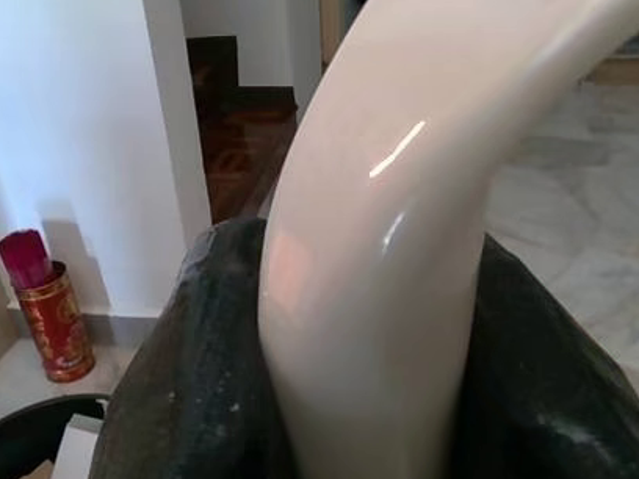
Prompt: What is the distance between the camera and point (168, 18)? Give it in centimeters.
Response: 103.5 cm

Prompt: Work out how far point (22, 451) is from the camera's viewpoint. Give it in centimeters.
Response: 79.1 cm

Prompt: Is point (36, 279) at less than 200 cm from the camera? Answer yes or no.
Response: yes

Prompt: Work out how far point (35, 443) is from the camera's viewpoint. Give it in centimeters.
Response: 79.9 cm

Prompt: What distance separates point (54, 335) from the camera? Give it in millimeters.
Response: 1149 mm

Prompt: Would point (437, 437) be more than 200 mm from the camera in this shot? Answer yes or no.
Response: no

